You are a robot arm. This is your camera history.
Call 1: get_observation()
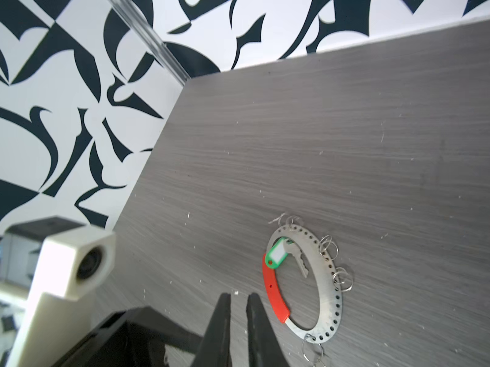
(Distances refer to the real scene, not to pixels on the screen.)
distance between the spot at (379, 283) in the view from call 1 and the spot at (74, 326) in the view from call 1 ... 28 cm.
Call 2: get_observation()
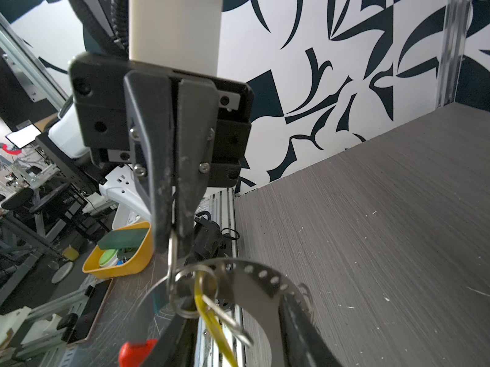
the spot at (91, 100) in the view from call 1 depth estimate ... 51 cm.
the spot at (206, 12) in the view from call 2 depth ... 10 cm.
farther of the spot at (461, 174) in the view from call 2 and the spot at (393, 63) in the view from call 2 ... The spot at (393, 63) in the view from call 2.
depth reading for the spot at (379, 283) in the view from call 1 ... 23 cm.
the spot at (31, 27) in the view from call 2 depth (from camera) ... 48 cm.
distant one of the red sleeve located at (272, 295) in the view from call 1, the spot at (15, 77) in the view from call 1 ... The spot at (15, 77) in the view from call 1.
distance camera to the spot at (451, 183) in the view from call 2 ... 44 cm.
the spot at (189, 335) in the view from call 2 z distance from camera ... 7 cm.
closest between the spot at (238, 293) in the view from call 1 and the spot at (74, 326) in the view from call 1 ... The spot at (74, 326) in the view from call 1.
